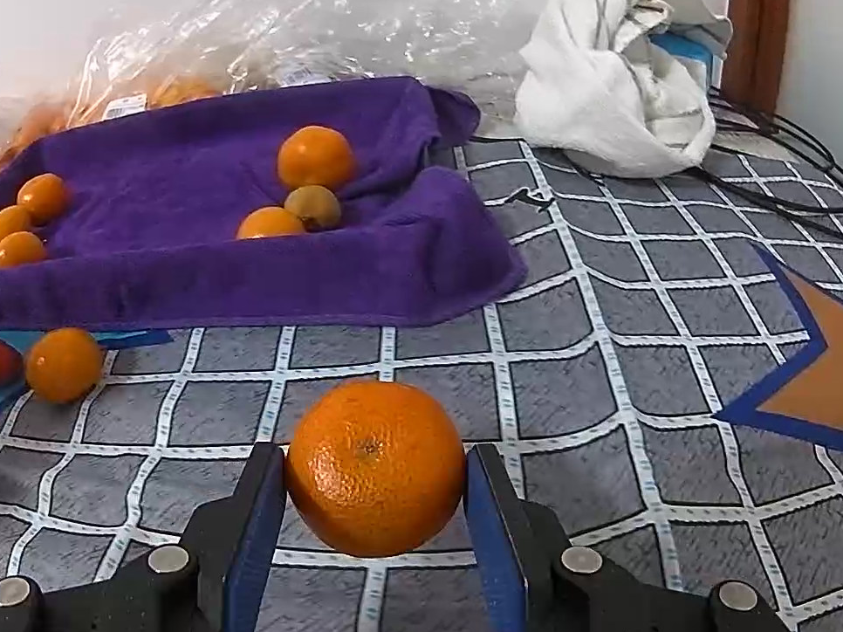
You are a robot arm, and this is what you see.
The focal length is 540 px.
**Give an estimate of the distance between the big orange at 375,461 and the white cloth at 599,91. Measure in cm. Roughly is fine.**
approx. 26 centimeters

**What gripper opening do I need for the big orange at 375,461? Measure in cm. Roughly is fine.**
approx. 4 centimeters

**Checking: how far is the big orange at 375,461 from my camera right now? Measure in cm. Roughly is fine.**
approx. 11 centimeters

